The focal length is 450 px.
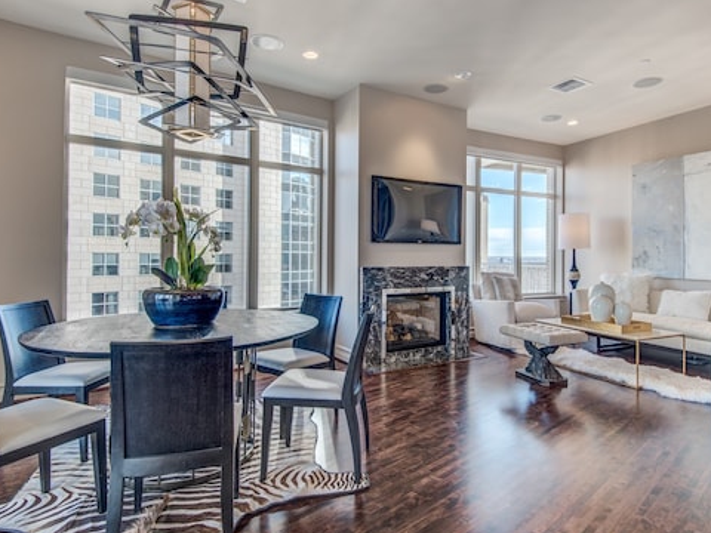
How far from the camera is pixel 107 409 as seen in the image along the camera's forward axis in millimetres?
3544

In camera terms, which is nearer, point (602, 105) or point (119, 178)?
point (119, 178)

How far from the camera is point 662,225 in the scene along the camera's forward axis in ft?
18.2

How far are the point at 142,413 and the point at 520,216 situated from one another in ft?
20.4

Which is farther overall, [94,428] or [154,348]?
[94,428]

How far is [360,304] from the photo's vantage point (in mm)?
4730

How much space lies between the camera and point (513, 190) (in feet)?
22.1

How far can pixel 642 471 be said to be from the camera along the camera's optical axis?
7.80ft

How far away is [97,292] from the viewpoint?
13.7 feet

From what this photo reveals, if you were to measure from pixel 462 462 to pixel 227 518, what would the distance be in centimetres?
137

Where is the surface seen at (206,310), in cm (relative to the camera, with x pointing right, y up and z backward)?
(-78, -23, -246)

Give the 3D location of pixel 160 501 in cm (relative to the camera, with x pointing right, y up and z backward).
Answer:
(-93, -113, -229)

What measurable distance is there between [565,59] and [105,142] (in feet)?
14.0

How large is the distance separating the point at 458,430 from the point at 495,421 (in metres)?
0.34

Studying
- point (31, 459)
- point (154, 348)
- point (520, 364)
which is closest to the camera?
point (154, 348)

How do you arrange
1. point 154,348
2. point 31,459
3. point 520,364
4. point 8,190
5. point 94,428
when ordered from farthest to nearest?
point 520,364 → point 8,190 → point 31,459 → point 94,428 → point 154,348

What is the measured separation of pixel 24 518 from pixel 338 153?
4075 mm

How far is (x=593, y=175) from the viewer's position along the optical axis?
6575mm

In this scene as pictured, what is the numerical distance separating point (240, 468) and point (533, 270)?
5.68 metres

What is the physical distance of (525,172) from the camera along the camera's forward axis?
686cm

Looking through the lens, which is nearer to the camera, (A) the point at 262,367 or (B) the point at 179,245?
(B) the point at 179,245

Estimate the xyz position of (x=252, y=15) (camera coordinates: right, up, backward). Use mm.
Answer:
(-760, 1892, -3387)

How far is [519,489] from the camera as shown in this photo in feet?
7.37
